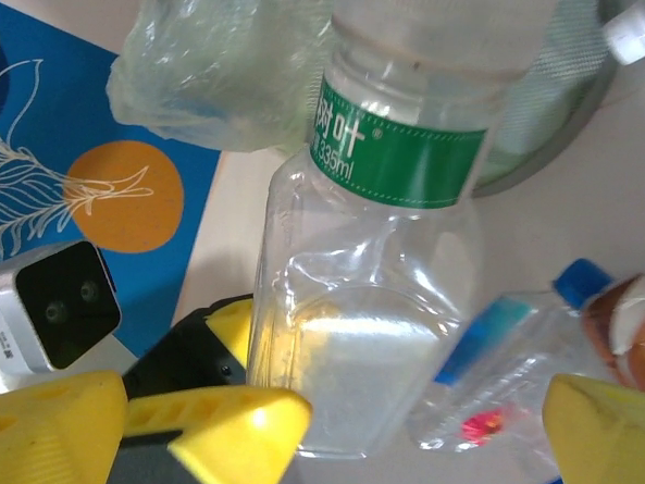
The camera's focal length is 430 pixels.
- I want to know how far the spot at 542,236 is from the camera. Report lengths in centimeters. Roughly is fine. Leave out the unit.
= 31
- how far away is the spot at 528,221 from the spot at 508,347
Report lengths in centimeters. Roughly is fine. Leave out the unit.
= 11
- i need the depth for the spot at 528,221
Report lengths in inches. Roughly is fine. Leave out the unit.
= 13
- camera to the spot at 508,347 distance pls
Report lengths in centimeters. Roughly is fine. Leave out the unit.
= 26
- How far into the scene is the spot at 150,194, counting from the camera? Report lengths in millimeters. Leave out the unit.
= 627
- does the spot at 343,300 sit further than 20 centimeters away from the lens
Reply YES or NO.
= NO
